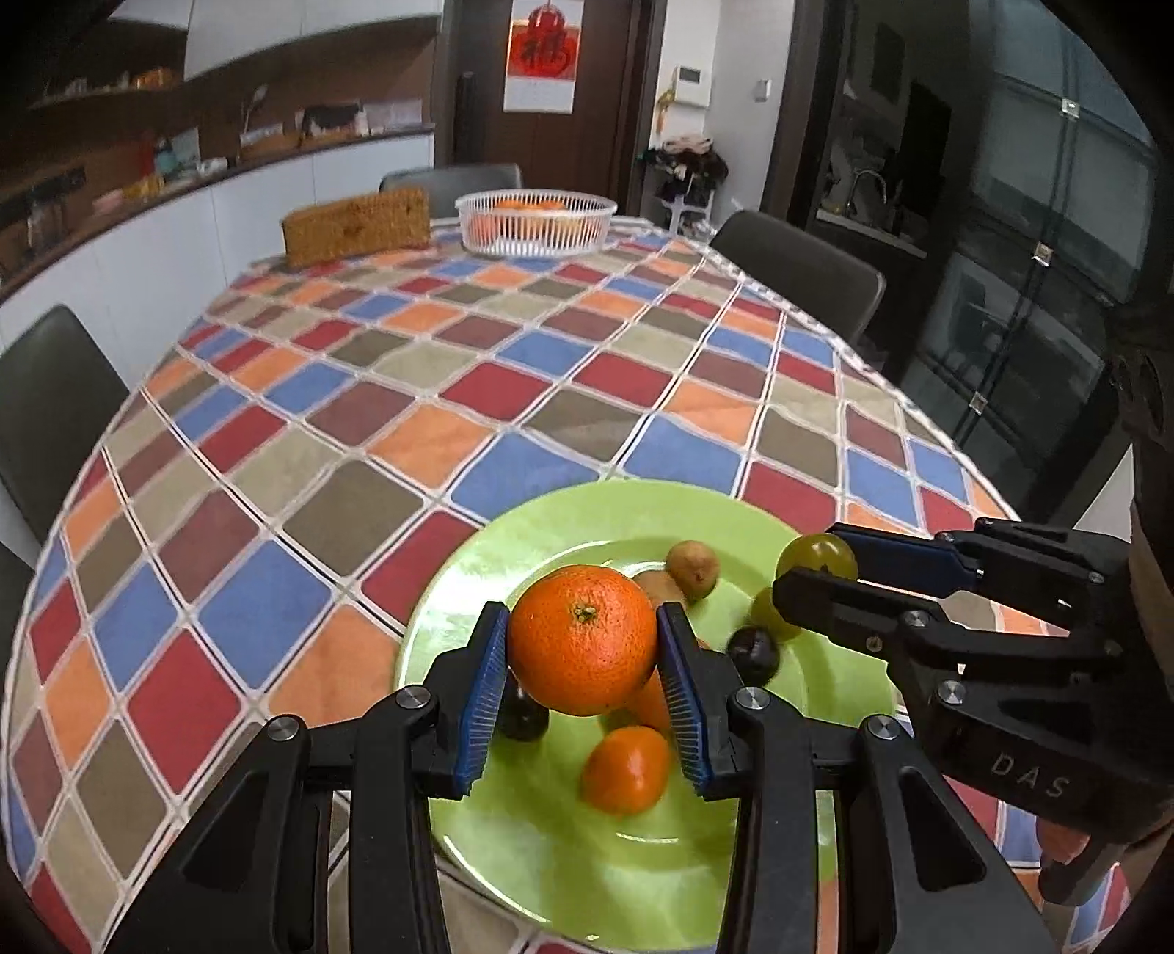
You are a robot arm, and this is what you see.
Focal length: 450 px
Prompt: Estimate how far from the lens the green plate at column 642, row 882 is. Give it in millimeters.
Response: Somewhere near 114 millimeters.

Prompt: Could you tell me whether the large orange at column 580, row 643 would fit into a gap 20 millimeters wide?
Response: No.

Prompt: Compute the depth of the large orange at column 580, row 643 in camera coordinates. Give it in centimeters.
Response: It's 9.5 centimeters away.

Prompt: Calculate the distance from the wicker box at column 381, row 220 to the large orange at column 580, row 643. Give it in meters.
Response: I get 0.749 meters.

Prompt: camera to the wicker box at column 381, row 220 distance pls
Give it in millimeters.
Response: It's about 572 millimeters away.

